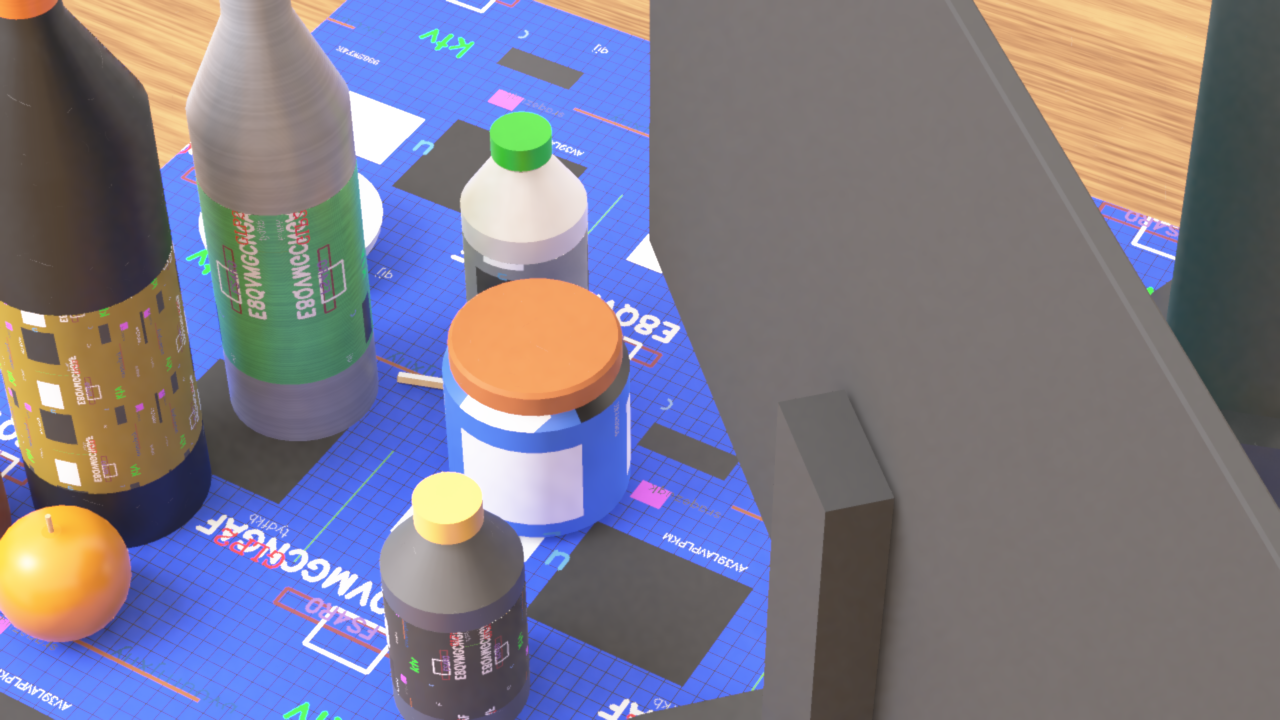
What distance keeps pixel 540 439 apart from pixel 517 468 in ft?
0.077

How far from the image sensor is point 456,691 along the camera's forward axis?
1143 mm

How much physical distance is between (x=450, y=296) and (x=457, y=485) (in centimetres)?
28.7

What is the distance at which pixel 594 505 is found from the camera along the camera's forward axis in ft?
4.088

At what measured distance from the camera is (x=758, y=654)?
1204mm

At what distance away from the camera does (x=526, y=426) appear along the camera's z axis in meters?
1.197

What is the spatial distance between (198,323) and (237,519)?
14.4 cm

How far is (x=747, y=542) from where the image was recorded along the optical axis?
4.112 feet

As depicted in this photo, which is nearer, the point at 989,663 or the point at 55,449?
the point at 989,663

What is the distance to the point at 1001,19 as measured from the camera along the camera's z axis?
2939 millimetres

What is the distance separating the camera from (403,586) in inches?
43.74

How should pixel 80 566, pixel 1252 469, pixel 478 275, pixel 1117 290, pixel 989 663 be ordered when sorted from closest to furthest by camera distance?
pixel 1252 469 < pixel 1117 290 < pixel 989 663 < pixel 80 566 < pixel 478 275

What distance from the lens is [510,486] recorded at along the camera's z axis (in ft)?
4.019

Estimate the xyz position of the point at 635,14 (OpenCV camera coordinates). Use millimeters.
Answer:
(-5, -393, 2947)

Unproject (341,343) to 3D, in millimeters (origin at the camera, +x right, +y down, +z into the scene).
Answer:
(-146, -8, 1269)

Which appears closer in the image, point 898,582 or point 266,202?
point 898,582

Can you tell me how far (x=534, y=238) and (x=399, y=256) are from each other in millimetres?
163

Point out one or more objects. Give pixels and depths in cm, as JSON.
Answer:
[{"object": "jar", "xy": [539, 404], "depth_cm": 119.0}]
